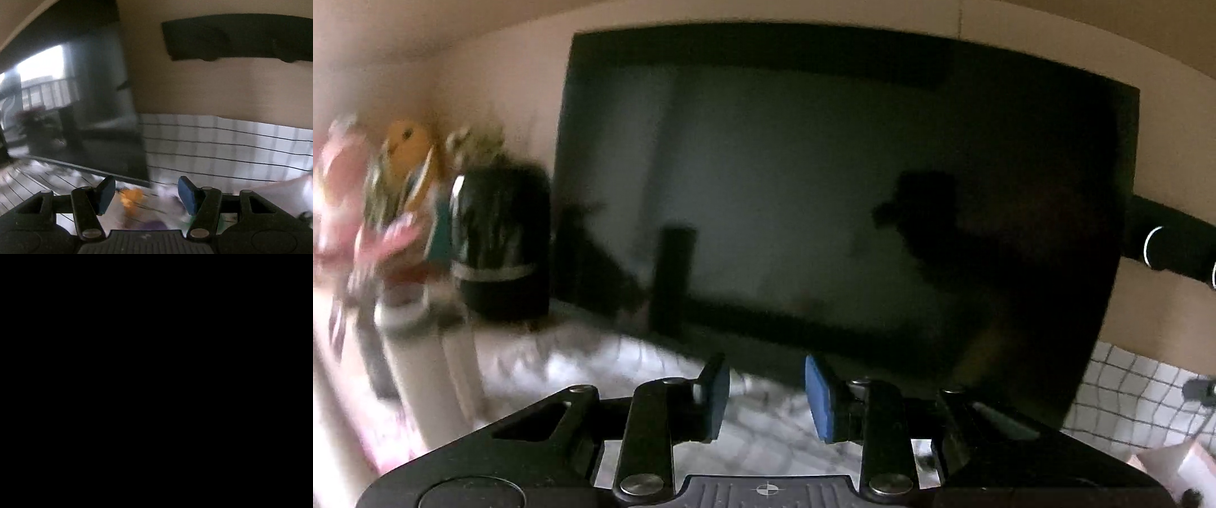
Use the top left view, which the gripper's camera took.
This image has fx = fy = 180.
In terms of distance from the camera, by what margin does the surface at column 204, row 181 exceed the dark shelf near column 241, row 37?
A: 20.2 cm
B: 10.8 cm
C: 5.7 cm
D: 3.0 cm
B: 10.8 cm
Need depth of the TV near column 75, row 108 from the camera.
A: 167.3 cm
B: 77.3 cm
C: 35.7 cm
C: 35.7 cm
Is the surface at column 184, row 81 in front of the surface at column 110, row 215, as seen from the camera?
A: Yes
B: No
B: No
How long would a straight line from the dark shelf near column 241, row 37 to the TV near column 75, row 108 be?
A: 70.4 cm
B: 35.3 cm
B: 35.3 cm
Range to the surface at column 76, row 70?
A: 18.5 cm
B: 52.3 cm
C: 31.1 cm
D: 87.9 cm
C: 31.1 cm
